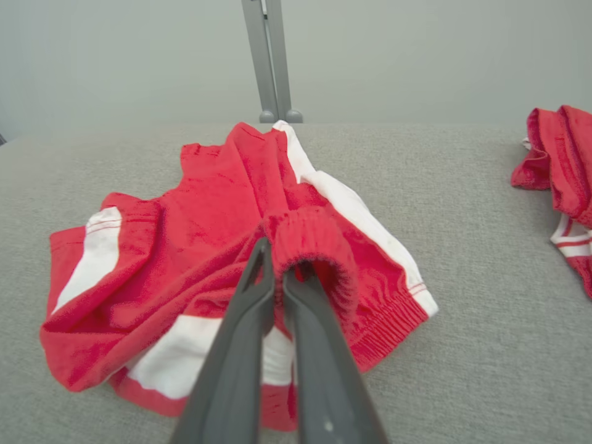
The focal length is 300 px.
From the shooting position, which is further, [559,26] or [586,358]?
[559,26]

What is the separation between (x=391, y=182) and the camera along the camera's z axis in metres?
0.297

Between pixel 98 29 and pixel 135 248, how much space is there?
727mm

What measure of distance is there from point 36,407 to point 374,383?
21.8cm

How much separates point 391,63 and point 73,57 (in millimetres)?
768

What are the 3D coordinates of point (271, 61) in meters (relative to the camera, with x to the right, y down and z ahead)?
(-0.053, -0.348, 0.657)

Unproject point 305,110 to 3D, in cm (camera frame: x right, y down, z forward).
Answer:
(2.2, -26.3, 72.0)

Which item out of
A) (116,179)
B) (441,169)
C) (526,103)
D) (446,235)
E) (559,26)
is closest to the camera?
(446,235)

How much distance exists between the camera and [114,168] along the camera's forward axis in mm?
363

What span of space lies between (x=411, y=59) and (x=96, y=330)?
0.668m

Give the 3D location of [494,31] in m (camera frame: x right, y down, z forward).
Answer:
(0.346, -0.333, 0.547)

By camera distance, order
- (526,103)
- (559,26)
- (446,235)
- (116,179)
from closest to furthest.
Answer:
1. (446,235)
2. (116,179)
3. (559,26)
4. (526,103)

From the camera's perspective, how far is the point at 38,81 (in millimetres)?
779

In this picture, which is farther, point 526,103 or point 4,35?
point 4,35

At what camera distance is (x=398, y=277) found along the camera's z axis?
0.182 metres

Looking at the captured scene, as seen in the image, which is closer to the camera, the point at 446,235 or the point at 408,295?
the point at 408,295

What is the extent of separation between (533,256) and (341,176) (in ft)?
0.536

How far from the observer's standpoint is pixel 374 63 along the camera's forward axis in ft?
2.038

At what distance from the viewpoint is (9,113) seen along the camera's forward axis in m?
0.874

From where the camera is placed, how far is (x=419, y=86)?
636mm

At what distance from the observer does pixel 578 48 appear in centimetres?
54.0

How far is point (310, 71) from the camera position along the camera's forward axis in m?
0.656

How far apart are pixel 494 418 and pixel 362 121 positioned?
64.4cm
